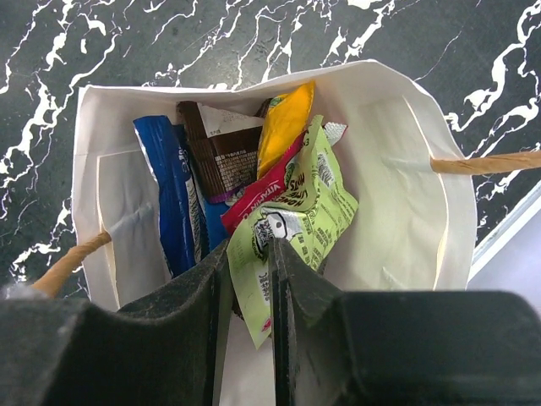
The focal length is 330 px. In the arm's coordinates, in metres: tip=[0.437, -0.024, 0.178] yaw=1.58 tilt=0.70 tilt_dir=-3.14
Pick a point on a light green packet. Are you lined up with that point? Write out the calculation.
Light green packet: pixel (310, 215)
Going straight down, the gripper lands at: (253, 243)
Error right in the picture ~ 0.025 m
Error up in the picture ~ 0.014 m
Picture right, in the arm's axes = (cos(yaw), sin(yaw)) = (cos(1.58), sin(1.58)) = (-0.009, 1.000)
Picture up, in the arm's axes = (-sin(yaw), cos(yaw)) = (-1.000, -0.009)
Move = error right * picture right + error up * picture up = 0.025 * (-0.009, 1.000) + 0.014 * (-1.000, -0.009) = (-0.014, 0.025) m
Goal = tip + move = (0.437, -0.024) + (-0.014, 0.025) = (0.423, 0.001) m
Length of the move = sqrt((-0.014)**2 + 0.025**2) = 0.029 m
Lined up (within 0.02 m)? 0.029 >= 0.02, so no
